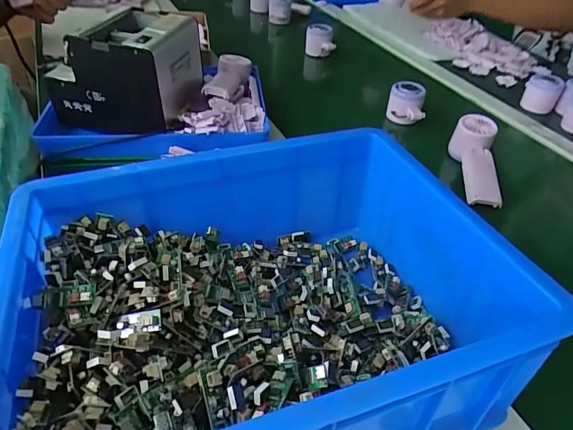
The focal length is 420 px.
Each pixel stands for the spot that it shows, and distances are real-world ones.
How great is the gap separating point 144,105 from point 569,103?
2.264 feet

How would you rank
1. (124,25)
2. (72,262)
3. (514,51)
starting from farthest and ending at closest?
(514,51) > (124,25) > (72,262)

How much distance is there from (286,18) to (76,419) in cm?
102.6

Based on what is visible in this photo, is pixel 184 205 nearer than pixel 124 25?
Yes

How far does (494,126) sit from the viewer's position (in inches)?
23.78

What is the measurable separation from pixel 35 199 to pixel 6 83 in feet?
1.147

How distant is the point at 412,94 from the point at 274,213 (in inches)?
15.10

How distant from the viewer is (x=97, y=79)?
21.19 inches

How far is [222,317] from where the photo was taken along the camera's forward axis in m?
0.322

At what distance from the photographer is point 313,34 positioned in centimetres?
87.3

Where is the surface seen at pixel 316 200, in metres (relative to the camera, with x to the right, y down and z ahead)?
(0.032, -0.015, 0.443)

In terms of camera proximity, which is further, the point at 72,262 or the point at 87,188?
the point at 87,188

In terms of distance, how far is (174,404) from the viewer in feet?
0.759

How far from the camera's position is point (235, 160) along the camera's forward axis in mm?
382

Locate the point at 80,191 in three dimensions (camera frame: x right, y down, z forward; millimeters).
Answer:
(-170, -20, 347)

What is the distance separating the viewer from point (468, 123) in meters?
0.605

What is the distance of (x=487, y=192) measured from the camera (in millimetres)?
539

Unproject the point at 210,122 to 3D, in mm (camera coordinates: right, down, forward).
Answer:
(-102, -124, 567)

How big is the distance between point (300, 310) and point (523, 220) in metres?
0.617

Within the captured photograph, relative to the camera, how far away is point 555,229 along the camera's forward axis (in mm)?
730

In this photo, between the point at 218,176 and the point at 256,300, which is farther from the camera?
the point at 218,176

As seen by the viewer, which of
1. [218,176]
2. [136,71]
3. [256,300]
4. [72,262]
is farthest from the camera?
[136,71]

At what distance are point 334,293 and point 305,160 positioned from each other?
0.127 metres
